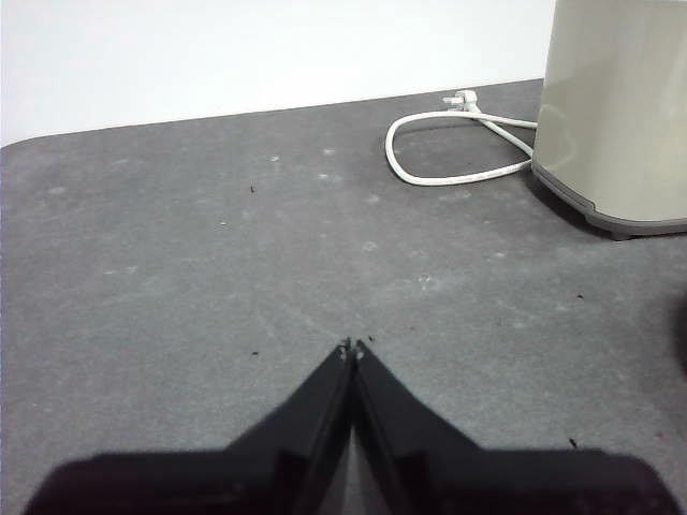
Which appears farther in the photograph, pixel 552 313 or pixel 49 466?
pixel 552 313

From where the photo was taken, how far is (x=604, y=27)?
12.92 inches

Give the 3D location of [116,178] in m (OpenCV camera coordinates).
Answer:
(-0.265, -0.090, 0.552)

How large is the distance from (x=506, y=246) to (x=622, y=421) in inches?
6.62

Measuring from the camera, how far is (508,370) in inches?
11.07

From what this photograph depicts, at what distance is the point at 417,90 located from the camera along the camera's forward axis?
0.781m

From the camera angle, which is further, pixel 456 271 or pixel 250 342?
pixel 456 271

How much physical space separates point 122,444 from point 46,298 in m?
0.170

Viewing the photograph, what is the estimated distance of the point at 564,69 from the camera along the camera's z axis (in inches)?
15.07

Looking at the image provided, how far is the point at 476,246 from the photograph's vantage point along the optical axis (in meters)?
0.391

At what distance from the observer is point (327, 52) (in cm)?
71.9

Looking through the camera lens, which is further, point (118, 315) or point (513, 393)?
point (118, 315)

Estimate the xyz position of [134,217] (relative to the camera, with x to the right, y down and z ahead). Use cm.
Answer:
(-20.8, -3.9, 47.0)

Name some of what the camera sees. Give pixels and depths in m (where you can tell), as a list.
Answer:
- white cord (453, 179)
- toaster (622, 107): 0.333 m

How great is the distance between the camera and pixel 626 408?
0.835 ft

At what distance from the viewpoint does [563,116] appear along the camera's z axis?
39.3 cm

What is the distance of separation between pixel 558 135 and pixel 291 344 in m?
0.276

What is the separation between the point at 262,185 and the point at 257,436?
45.3 centimetres
